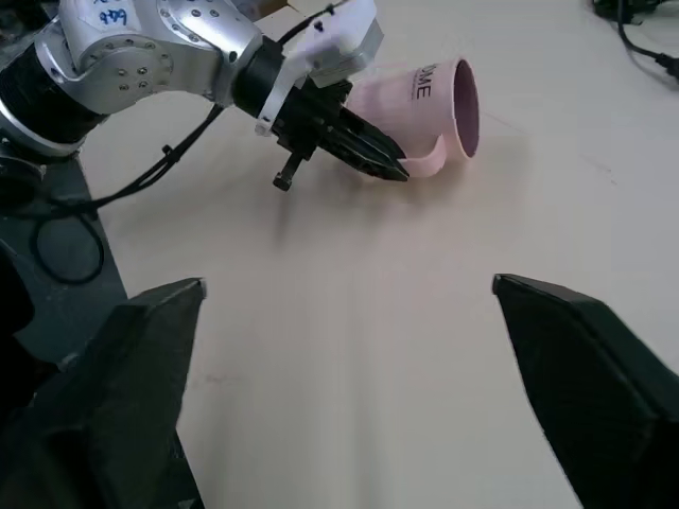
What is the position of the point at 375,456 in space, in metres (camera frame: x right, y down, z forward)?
(0.024, 0.119, 0.244)

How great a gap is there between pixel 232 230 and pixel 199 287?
281 millimetres

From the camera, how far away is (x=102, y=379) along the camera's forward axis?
0.200ft

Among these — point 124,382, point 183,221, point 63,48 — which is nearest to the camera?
point 124,382

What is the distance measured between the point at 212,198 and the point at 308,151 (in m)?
0.136

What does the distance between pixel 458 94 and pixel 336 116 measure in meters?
0.120

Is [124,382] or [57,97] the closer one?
[124,382]

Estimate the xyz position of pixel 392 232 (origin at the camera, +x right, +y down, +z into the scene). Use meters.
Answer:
(0.048, -0.018, 0.345)

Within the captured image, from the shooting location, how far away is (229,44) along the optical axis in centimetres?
27.7

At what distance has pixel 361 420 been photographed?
0.846ft

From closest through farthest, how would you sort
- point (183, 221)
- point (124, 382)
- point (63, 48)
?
point (124, 382) < point (63, 48) < point (183, 221)

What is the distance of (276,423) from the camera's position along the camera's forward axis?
266 mm

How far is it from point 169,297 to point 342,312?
0.756 ft

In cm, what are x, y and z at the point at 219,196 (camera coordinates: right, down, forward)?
(-11.1, -5.6, 40.5)

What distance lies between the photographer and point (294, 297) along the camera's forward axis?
0.324 m

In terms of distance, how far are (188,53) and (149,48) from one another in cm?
2.4

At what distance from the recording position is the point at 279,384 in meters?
0.282

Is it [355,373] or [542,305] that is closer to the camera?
[542,305]

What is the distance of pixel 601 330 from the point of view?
6.8 cm

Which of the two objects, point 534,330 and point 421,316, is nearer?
point 534,330

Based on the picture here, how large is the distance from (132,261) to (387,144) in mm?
244

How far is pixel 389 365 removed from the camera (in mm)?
276

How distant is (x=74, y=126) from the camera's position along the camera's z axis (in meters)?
0.293
